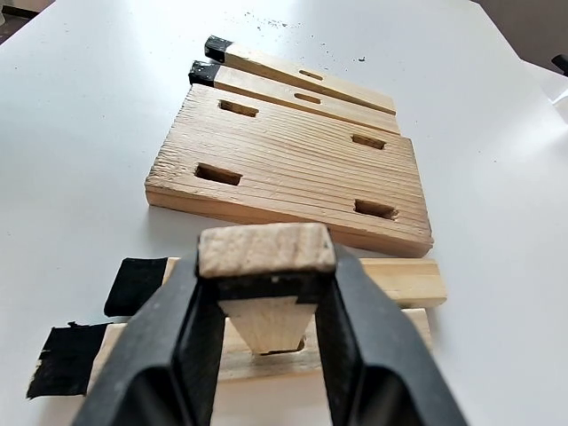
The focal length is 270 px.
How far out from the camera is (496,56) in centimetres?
53.4

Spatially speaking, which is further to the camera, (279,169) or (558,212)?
(558,212)

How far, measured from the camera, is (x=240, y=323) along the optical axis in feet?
0.31

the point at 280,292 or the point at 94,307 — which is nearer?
the point at 280,292

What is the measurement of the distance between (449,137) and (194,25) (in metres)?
0.36

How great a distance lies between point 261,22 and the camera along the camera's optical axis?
0.40m

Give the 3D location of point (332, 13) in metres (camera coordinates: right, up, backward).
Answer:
(0.094, 0.368, -0.463)

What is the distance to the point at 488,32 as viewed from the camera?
0.60m

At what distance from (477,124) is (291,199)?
0.34 metres

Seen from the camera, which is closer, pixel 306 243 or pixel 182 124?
pixel 306 243

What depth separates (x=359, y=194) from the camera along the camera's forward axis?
0.23 metres

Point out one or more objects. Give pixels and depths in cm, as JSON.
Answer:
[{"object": "leg", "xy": [395, 282], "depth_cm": 19.8}, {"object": "short crossbar", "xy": [267, 251], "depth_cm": 7.1}]

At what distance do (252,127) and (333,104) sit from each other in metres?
0.11

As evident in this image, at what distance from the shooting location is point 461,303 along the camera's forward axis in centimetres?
22.5

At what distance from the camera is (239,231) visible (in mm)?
75

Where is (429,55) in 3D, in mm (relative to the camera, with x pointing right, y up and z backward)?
(259, 296, -461)

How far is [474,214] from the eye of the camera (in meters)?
0.28

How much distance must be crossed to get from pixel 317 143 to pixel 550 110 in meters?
0.51
